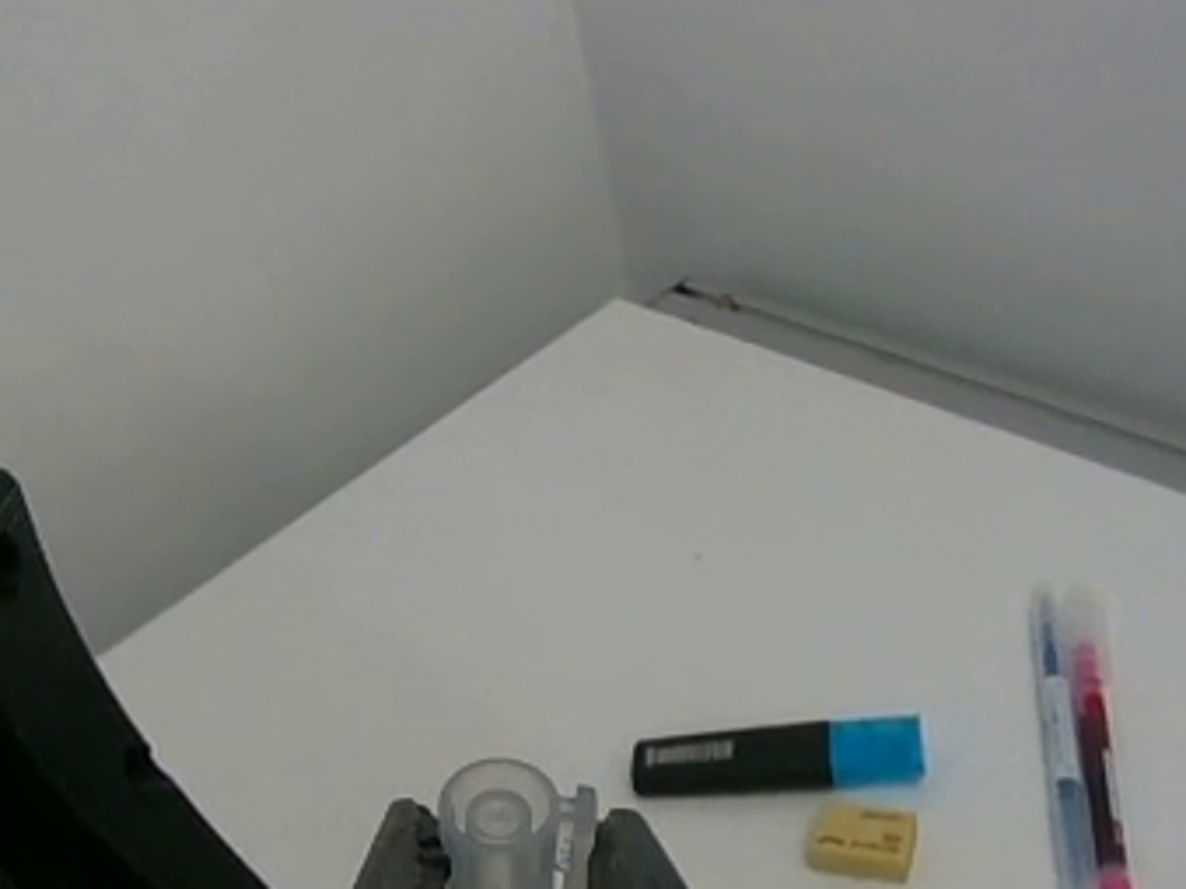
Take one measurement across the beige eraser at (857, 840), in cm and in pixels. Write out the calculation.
True size ≈ 3.4 cm
Edge pixels: (811, 836), (916, 847)
Size in pixels = √((916 - 811)² + (847 - 836)²) = 106 px
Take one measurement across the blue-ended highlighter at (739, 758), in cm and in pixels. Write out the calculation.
True size ≈ 10.5 cm
Edge pixels: (630, 764), (924, 750)
Size in pixels = √((924 - 630)² + (764 - 750)²) = 294 px
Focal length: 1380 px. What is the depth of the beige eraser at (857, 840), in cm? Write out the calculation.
Depth = focal length × true size / size in pixels = 1380 × 3.4 / 106 = 44.3 cm
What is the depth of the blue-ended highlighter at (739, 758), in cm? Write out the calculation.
Depth = focal length × true size / size in pixels = 1380 × 10.5 / 294 = 49.3 cm
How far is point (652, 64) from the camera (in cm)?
77.3
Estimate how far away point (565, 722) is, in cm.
54.8
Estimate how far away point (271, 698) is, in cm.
60.0
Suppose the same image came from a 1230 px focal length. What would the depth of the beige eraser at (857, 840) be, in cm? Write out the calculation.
Depth = focal length × true size / size in pixels = 1230 × 3.4 / 106 = 39.5 cm
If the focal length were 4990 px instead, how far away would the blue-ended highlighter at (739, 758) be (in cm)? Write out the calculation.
Depth = focal length × true size / size in pixels = 4990 × 10.5 / 294 = 178.2 cm
